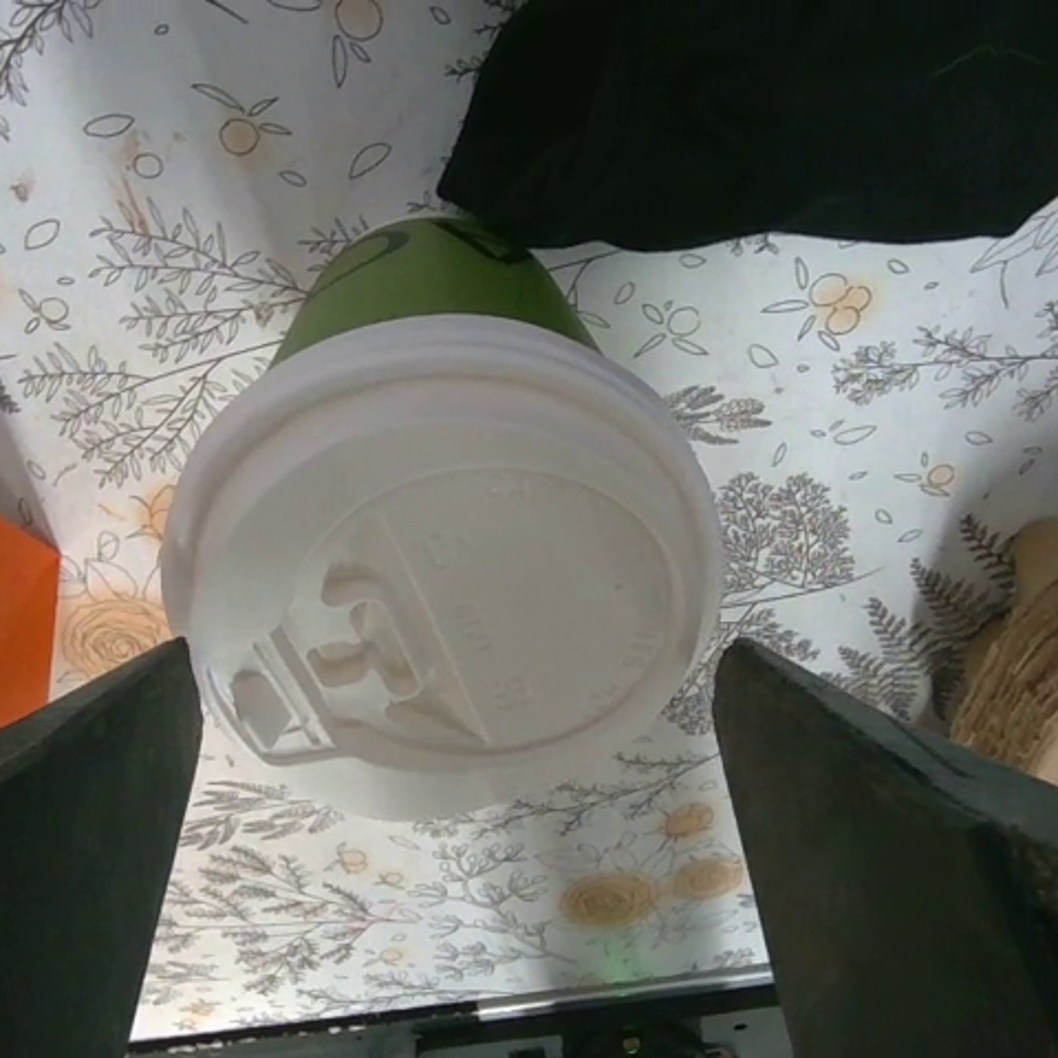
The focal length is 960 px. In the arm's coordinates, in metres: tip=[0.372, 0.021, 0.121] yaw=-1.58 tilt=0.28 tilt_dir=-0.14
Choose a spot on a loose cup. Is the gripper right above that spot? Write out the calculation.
Loose cup: pixel (446, 552)
Going straight down, the gripper lands at: (455, 657)
Error right in the image ~ -0.001 m
Error up in the image ~ 0.021 m
Image right, in the arm's axes = (cos(yaw), sin(yaw)) = (cos(-1.58), sin(-1.58)) = (-0.009, -1.000)
Image up, in the arm's axes = (-sin(yaw), cos(yaw)) = (1.000, -0.009)
Move = error right * image right + error up * image up = -0.001 * (-0.009, -1.000) + 0.021 * (1.000, -0.009) = (0.021, 0.001) m
Goal = tip + move = (0.372, 0.021) + (0.021, 0.001) = (0.393, 0.022) m
Length of the move = sqrt(0.021**2 + 0.001**2) = 0.021 m
Lined up (within 0.02 m)? 0.021 >= 0.02, so no
